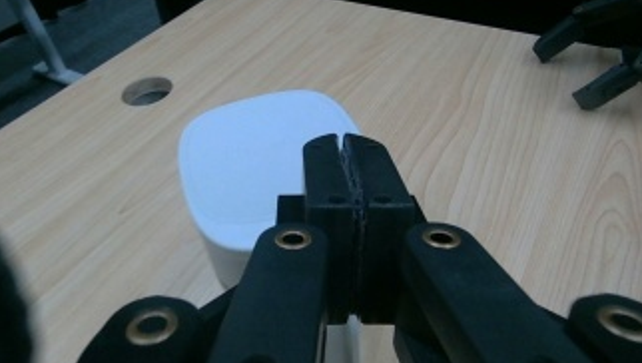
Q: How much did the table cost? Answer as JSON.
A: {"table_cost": null, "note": "The price can't be told from the photo."}
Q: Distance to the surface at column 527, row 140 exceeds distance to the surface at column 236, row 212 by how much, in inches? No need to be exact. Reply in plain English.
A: That's about 8 inches.
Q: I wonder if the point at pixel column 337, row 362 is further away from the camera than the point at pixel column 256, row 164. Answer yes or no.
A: yes
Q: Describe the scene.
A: A robot gripper with its jaws closed is seen from above, over a light wood-grain tabletop with a round hole in it. A white object with a smooth, rounded top stands on the table, partly hidden behind the jaws. Part of another dark, two-fingered device shows at the upper right.
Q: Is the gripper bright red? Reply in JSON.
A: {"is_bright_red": false, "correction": "The gripper is black."}
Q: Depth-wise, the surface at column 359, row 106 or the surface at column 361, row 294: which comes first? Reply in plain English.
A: The surface at column 361, row 294 is nearer the lens.
